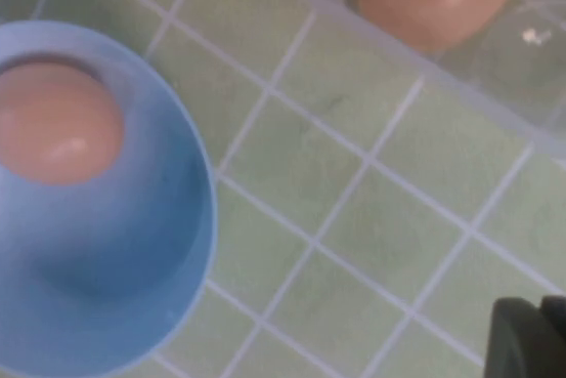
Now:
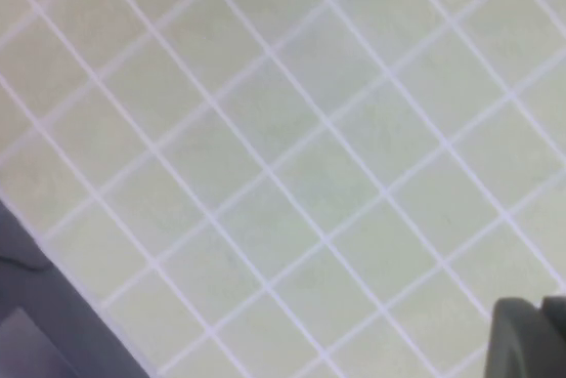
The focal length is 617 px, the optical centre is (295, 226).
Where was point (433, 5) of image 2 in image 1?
[239, 302]
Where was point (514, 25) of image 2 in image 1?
[335, 303]
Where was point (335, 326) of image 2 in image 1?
out of view
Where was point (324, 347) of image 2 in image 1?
out of view
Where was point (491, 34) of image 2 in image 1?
[313, 319]
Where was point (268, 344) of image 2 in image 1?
out of view
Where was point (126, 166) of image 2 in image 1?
out of view
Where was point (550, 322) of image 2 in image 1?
on the gripper
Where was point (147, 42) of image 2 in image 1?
out of view
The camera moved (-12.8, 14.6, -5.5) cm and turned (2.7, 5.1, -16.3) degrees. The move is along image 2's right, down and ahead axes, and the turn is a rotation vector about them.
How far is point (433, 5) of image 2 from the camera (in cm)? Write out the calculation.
Match in image 1: (239, 302)
Lens distortion: small
With the camera's turn undone = (239, 302) rotated by (-2.7, -5.1, 16.3) degrees = (159, 306)
Parallax in y = 306 − 5 = 301 px
Pixels from centre = 306 − 226 = 80 px
Depth = (focal length × move down − pixels from centre × move ahead) ÷ parallax = (617 × 14.6 − 80 × (-5.5)) ÷ 301 = (9008.2 − (-440)) ÷ 301 = 9448.2 ÷ 301 = 31.4 cm
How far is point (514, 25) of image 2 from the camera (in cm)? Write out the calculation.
Match in image 1: (335, 303)
Lens distortion: small
With the camera's turn undone = (335, 303) rotated by (-2.7, -5.1, 16.3) degrees = (253, 333)
Parallax in y = 333 − 25 = 308 px
Pixels from centre = 333 − 226 = 107 px
Depth = (focal length × move down − pixels from centre × move ahead) ÷ parallax = (617 × 14.6 − 107 × (-5.5)) ÷ 308 = (9008.2 − (-588.5)) ÷ 308 = 9596.7 ÷ 308 = 31.2 cm
